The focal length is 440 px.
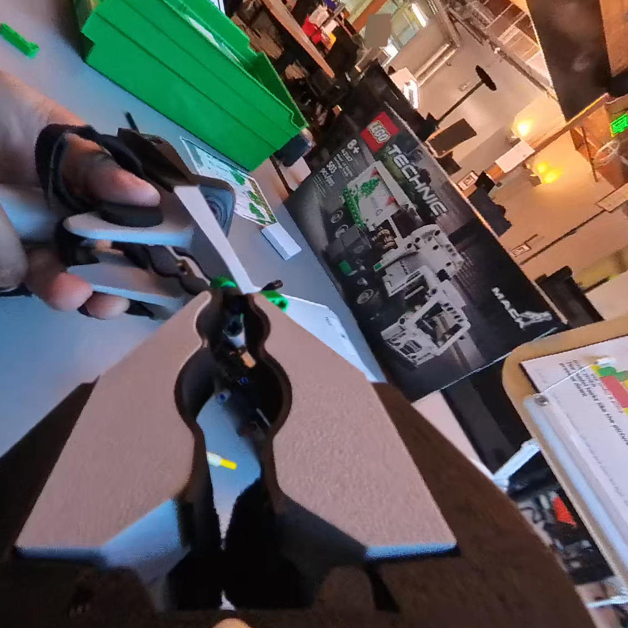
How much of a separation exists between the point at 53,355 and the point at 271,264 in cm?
32.9

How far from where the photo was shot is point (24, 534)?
57 millimetres

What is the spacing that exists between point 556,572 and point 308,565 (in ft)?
0.113

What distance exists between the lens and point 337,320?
22.50 inches

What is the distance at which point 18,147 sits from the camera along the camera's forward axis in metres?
0.191

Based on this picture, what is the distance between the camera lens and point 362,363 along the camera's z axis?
54.9 cm

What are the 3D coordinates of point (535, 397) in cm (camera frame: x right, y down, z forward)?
(21.3, 8.6, 48.3)

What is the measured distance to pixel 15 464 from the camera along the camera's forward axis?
2.64 inches

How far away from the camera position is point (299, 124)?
0.639m

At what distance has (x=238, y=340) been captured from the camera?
15.5 cm

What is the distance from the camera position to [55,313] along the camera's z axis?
9.35 inches

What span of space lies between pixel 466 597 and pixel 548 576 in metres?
0.012

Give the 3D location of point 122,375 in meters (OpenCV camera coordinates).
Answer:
(-0.043, 0.014, 0.091)

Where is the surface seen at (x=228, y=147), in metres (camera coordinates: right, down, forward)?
(-0.125, -0.227, 0.614)

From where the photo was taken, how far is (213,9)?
0.648 meters
